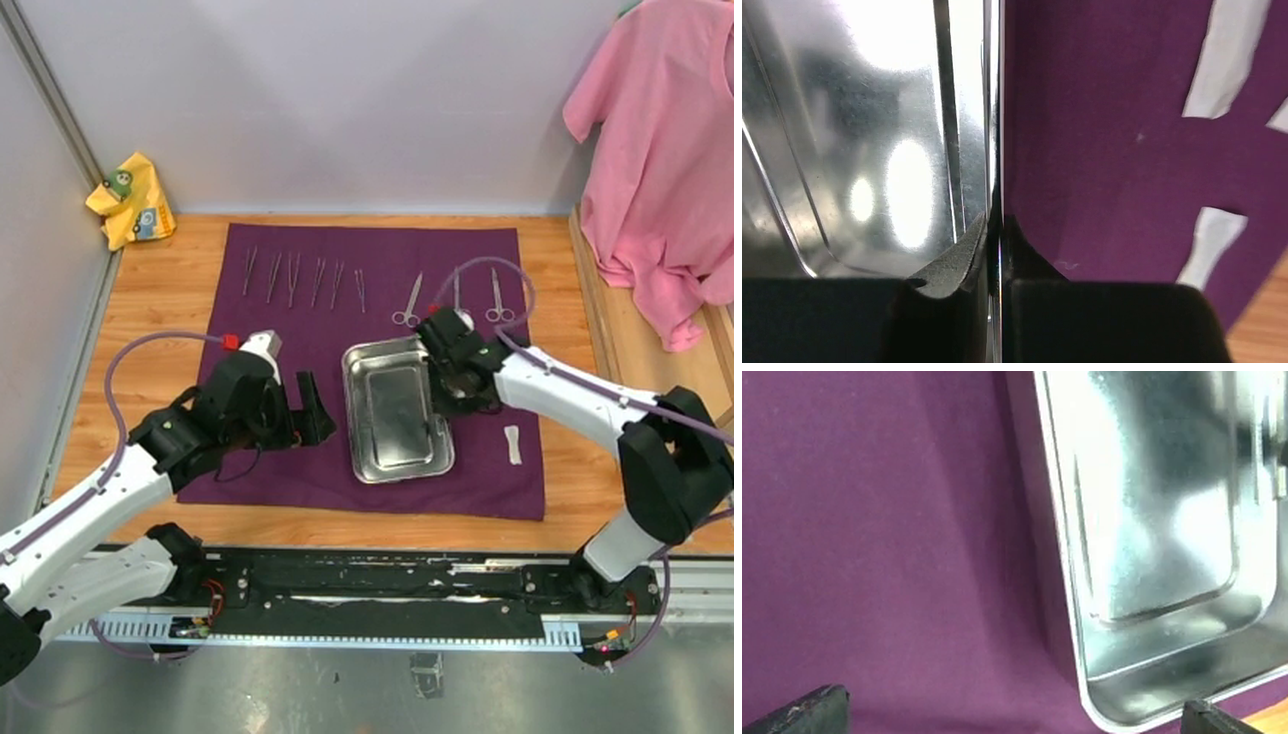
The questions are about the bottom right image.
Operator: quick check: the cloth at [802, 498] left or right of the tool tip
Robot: Left.
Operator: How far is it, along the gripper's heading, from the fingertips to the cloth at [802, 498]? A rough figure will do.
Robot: ~0.11 m.
